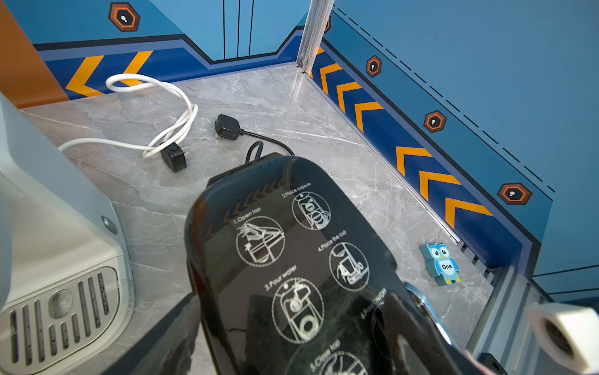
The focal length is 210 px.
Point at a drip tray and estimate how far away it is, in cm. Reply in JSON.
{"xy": [55, 323], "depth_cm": 22.2}
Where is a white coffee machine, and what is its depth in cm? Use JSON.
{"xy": [67, 293], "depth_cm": 23.6}
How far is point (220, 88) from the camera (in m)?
0.503
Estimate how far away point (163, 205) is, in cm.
33.1
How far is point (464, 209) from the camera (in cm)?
49.4
